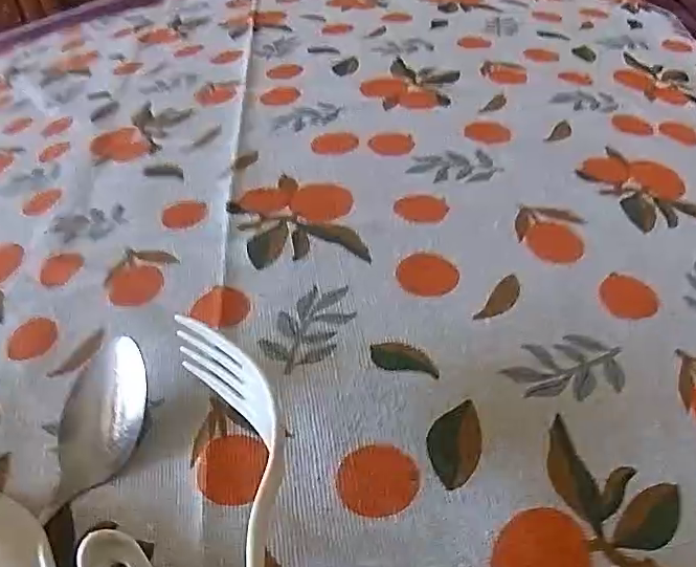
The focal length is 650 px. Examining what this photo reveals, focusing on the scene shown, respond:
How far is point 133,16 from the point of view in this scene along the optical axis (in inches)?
19.85

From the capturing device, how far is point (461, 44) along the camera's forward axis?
0.361 metres

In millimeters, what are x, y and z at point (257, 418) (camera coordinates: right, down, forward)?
(-24, 35, 166)

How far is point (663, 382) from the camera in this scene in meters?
0.172

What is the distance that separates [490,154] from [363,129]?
59 millimetres

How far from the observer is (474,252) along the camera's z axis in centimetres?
21.8

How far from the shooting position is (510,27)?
0.382 metres

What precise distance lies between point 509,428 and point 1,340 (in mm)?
176

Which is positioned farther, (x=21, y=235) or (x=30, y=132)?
(x=30, y=132)

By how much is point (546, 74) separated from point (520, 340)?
0.651 feet

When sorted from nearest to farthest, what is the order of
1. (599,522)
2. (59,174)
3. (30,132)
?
(599,522)
(59,174)
(30,132)

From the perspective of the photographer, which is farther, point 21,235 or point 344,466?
point 21,235

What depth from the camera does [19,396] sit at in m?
0.189

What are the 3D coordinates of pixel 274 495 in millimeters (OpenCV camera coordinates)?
(-17, 50, 146)

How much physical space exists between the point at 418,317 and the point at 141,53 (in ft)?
1.060

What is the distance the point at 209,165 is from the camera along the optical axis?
0.280 meters

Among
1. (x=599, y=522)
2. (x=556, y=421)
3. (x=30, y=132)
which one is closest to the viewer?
(x=599, y=522)

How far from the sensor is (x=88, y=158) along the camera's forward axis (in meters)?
0.306

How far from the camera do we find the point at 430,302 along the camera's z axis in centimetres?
20.2

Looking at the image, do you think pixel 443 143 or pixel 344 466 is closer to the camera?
pixel 344 466

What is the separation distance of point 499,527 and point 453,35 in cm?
31.4

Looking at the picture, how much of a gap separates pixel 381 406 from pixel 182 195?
0.139m

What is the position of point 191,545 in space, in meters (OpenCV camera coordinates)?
(-0.038, 0.064, 0.145)
